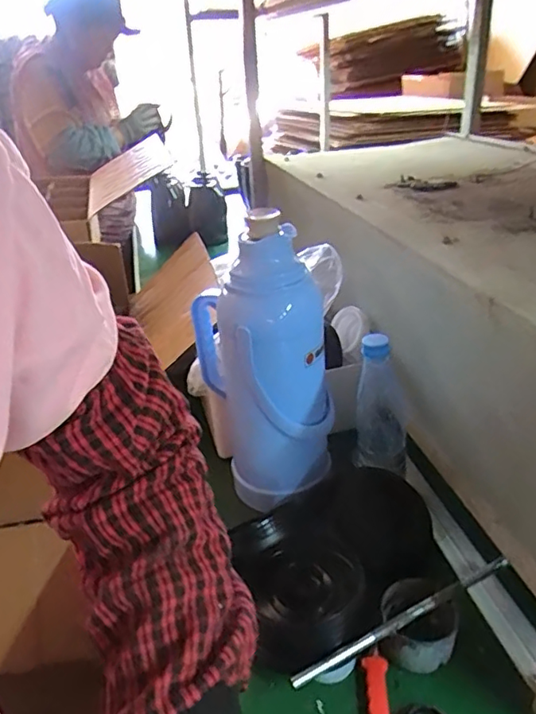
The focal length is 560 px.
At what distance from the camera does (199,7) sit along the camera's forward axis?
214.4 centimetres

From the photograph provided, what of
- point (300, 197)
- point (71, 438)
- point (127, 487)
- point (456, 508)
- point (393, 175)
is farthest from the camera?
point (300, 197)

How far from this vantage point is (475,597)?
2.035ft

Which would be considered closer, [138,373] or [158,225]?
[138,373]

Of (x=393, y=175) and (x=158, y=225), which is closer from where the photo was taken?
(x=393, y=175)

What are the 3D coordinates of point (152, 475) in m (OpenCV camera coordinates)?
(-0.076, 0.078, 0.365)

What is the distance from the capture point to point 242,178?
6.880 feet

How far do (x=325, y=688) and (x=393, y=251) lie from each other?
1.633 feet

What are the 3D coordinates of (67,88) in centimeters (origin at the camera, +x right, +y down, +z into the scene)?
(-63.9, -85.4, 177.6)

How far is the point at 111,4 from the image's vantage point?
5.805 ft

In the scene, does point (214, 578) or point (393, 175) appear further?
point (393, 175)

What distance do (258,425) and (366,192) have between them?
1.688ft

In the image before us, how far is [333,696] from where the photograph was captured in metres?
0.525

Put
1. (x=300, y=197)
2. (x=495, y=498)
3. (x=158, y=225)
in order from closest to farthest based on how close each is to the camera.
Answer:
1. (x=495, y=498)
2. (x=300, y=197)
3. (x=158, y=225)

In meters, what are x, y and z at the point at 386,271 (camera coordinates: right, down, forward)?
(0.157, -0.114, 0.741)

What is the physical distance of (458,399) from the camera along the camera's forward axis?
0.644 meters

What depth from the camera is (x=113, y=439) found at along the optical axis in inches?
12.93

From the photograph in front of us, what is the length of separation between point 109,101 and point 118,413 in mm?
1777

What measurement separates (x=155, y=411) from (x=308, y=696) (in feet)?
1.151

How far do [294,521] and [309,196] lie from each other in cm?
66.2

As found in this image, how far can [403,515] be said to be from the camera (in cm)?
67.2

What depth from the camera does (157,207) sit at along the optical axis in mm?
1851

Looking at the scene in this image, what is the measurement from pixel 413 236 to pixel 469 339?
0.200 m
